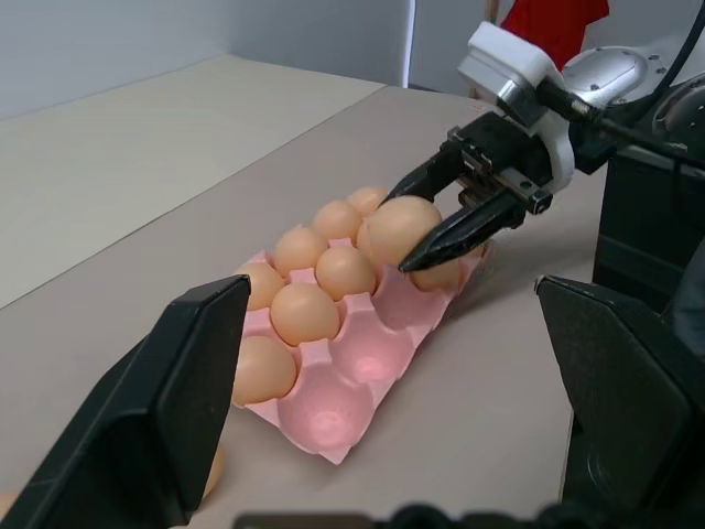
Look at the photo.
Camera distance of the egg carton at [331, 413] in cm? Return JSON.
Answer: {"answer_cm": 23.8}
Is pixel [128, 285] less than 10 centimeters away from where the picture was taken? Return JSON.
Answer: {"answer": false}
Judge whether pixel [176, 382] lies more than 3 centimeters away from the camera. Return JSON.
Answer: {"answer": true}
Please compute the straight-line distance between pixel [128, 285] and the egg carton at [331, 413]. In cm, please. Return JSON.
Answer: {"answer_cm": 19.1}
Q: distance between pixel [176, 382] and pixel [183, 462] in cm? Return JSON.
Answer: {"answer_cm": 1.3}
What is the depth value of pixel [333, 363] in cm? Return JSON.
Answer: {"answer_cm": 23.8}
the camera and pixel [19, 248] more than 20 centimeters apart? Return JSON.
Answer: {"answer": true}
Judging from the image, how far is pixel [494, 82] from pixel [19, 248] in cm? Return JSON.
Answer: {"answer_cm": 38.6}
